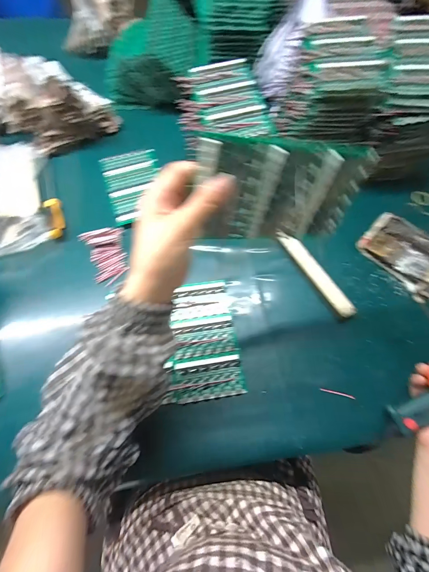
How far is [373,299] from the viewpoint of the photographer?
456mm

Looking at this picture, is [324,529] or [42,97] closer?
[324,529]

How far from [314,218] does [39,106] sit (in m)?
0.562

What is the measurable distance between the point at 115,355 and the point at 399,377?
0.403 m

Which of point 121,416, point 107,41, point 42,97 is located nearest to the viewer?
point 121,416

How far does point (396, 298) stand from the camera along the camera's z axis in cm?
45.1

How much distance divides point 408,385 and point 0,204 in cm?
79.4

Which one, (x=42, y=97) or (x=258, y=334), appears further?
(x=42, y=97)

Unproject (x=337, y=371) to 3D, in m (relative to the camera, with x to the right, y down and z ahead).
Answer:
(0.194, 0.135, 0.411)

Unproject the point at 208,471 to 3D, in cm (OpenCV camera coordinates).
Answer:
(-0.9, 27.4, 38.6)

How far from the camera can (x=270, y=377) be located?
402 millimetres

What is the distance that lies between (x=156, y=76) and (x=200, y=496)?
797mm

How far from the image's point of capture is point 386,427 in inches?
14.47

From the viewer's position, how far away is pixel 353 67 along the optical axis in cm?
41.5

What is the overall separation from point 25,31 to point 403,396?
169.7 centimetres

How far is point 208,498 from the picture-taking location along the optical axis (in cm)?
34.0

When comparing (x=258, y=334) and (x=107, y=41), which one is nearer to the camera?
(x=258, y=334)

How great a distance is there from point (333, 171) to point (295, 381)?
11.82 inches

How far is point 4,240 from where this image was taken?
0.457 metres

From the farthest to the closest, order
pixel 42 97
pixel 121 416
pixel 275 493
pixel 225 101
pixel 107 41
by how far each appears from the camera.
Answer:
pixel 107 41 > pixel 42 97 > pixel 225 101 > pixel 275 493 > pixel 121 416

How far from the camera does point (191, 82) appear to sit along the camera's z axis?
466mm

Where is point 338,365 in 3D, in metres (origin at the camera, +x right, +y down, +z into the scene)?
(0.198, 0.126, 0.415)

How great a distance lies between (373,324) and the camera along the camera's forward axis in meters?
0.439
